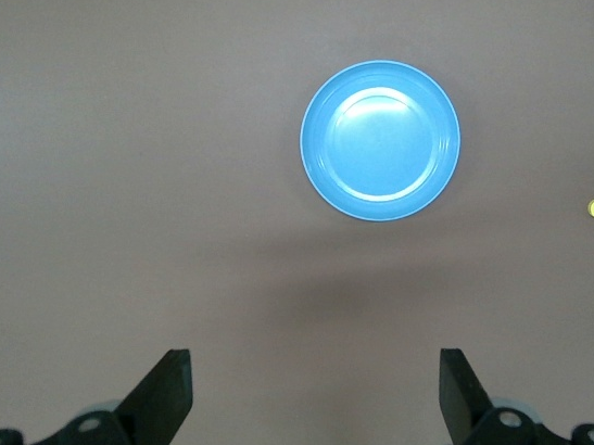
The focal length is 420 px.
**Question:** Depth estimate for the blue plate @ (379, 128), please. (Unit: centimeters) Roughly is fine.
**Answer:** around 54 centimeters

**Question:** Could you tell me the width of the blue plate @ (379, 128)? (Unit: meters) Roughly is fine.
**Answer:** around 0.20 meters

